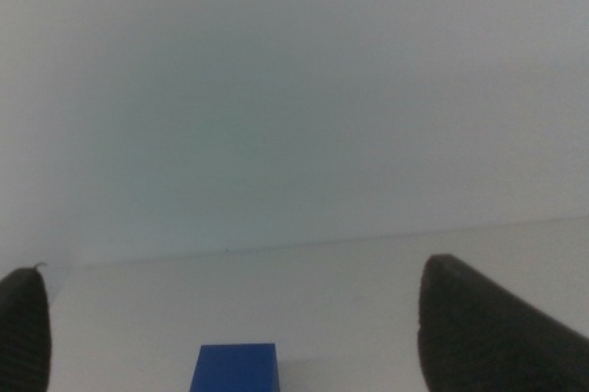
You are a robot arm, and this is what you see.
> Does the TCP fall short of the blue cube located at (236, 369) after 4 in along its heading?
yep
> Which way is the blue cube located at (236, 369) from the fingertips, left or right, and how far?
1.0 cm to the right
